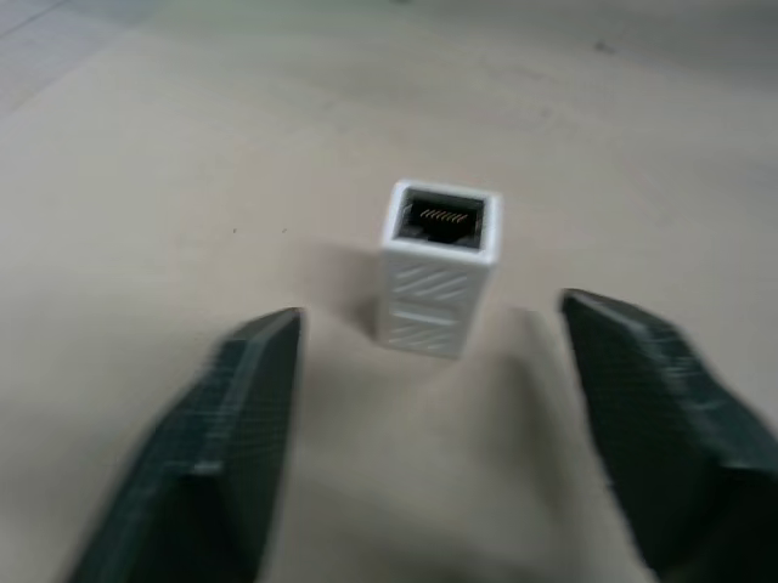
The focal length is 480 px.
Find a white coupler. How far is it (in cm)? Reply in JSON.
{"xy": [438, 266], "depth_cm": 8.4}
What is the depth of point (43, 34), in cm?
18.3
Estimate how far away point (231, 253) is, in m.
0.12
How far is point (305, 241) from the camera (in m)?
0.12
